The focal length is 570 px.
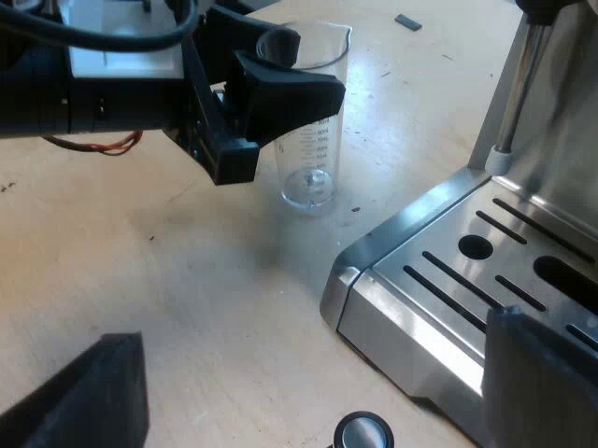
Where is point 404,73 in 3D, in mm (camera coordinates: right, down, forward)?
(92, -154, 547)

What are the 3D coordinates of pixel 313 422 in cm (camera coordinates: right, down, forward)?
(0.3, 10.2, 31.1)

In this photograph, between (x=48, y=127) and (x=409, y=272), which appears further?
(x=409, y=272)

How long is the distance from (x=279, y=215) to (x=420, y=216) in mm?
117

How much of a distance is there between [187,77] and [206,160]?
41 mm

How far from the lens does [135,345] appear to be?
0.335 feet

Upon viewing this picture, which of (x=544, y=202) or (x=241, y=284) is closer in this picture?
(x=544, y=202)

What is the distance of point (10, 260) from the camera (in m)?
0.40

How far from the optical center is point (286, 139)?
353 mm

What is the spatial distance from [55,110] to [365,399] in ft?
0.71

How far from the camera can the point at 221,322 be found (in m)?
0.36

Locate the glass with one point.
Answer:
(313,154)

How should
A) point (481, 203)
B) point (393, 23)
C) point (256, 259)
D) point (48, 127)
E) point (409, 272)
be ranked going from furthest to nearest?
point (393, 23) → point (256, 259) → point (481, 203) → point (409, 272) → point (48, 127)

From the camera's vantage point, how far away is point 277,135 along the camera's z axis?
0.31 metres

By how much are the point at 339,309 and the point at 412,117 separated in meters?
0.24

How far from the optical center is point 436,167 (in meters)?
0.45

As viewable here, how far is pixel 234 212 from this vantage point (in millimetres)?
423

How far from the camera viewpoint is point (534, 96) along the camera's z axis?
0.30 meters
